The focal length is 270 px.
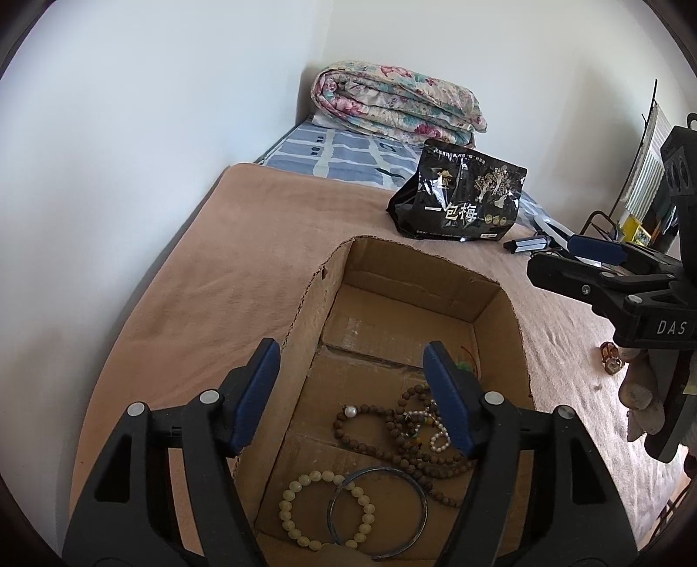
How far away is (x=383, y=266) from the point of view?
0.863 ft

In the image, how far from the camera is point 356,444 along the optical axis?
16.1 centimetres

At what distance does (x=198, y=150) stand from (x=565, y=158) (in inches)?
87.08

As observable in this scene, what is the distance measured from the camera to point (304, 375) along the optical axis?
0.191 metres

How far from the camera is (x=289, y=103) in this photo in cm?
75.9

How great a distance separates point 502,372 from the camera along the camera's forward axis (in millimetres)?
194

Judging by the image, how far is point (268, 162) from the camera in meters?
0.559

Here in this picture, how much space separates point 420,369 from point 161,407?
21.6cm

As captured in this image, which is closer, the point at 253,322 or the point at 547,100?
the point at 253,322

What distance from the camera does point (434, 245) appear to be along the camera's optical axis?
395 mm

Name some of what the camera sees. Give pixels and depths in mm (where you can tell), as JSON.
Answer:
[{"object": "open cardboard box", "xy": [505, 301], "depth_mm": 226}, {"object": "dark metal bangle", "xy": [378, 510]}, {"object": "cream bead bracelet", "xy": [298, 487]}, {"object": "small pearl bracelet", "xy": [438, 436]}]

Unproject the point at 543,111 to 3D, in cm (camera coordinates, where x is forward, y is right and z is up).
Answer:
(118.6, 129.1, 108.9)

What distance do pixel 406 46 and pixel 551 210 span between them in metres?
1.618

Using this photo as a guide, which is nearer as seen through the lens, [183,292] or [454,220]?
[183,292]

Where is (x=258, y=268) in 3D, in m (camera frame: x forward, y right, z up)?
(0.280, -0.098, 0.007)

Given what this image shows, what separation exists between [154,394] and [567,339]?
1.622 feet

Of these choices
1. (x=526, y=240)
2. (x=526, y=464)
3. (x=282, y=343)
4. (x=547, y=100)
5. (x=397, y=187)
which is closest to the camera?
(x=526, y=464)

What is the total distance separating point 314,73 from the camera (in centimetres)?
99.1
